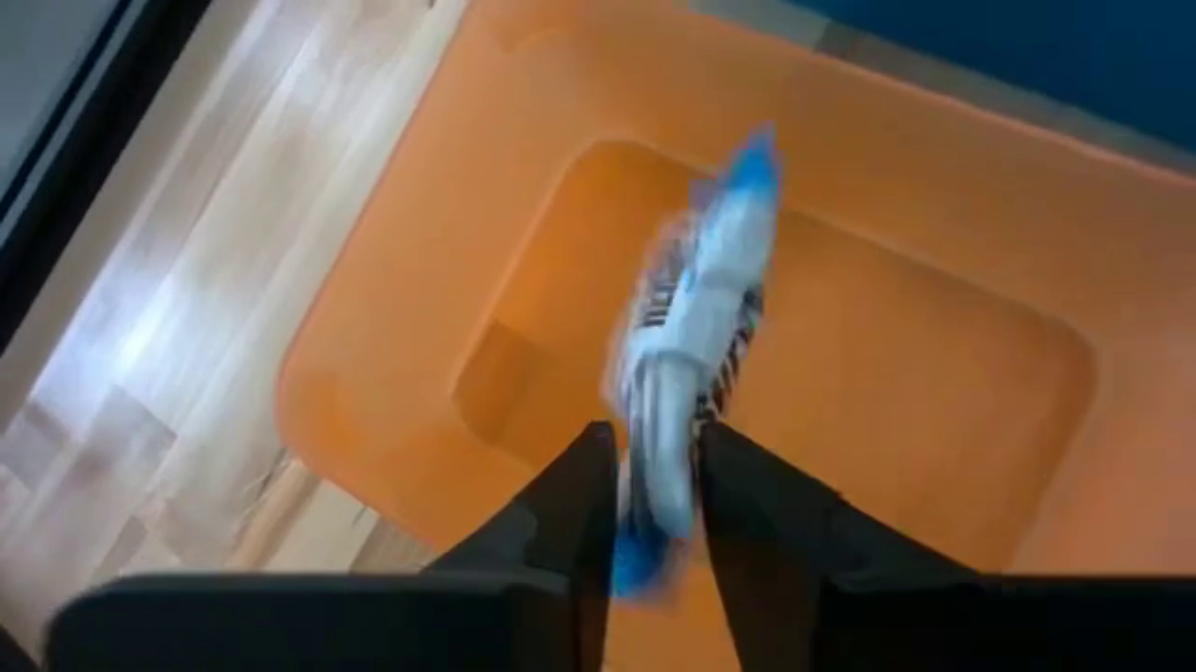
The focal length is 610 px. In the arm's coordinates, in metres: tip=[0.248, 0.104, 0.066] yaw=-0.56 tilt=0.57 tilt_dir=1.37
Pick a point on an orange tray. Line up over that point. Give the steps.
Orange tray: at (413, 336)
Spot straight below the gripper: (659, 447)
Error right in the picture ≈ -0.075 m
Error up in the picture ≈ 0.032 m
Picture right, in the arm's axes = (cos(yaw), sin(yaw)) = (cos(-0.56), sin(-0.56)) = (0.847, -0.531)
Picture up, in the arm's axes = (-sin(yaw), cos(yaw)) = (0.531, 0.847)
Move = error right × picture right + error up × picture up = -0.075 × (0.847, -0.531) + 0.032 × (0.531, 0.847) = (-0.047, 0.067) m
New position = tip + move = (0.248, 0.104) + (-0.047, 0.067) = (0.201, 0.171) m
Length of the move = √((-0.047)² + 0.067²) = 0.082 m
Lined up already (within 0.02 m)? 0.082 ≥ 0.02, so no
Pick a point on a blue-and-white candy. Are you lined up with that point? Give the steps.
Blue-and-white candy: at (692, 320)
Spot straight below the gripper: (659, 447)
Error right in the picture ≈ 0.008 m
Error up in the picture ≈ 0.021 m
Picture right, in the arm's axes = (cos(yaw), sin(yaw)) = (cos(-0.56), sin(-0.56)) = (0.847, -0.531)
Picture up, in the arm's axes = (-sin(yaw), cos(yaw)) = (0.531, 0.847)
Move = error right × picture right + error up × picture up = 0.008 × (0.847, -0.531) + 0.021 × (0.531, 0.847) = (0.018, 0.014) m
New position = tip + move = (0.248, 0.104) + (0.018, 0.014) = (0.266, 0.118) m
Length of the move = √(0.018² + 0.014²) = 0.023 m
Lined up (within 0.02 m)? 0.023 ≥ 0.02, so no
